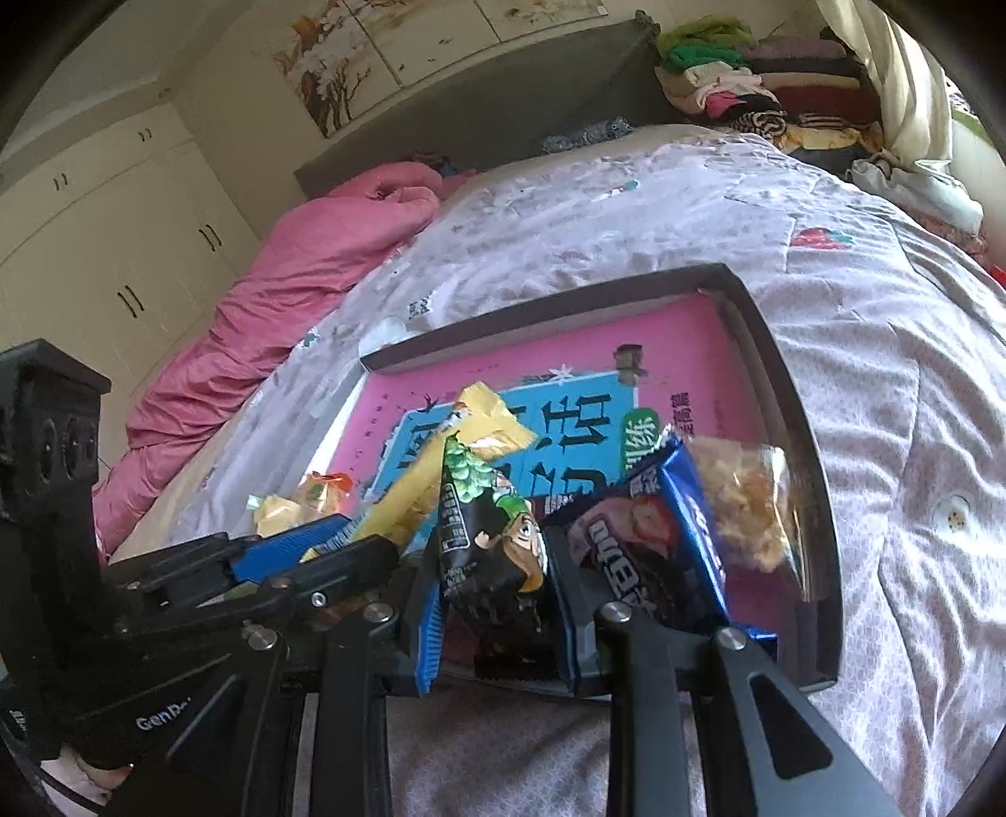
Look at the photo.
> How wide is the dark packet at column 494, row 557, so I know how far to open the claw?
~0.027 metres
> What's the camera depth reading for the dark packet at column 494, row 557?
~0.095 metres
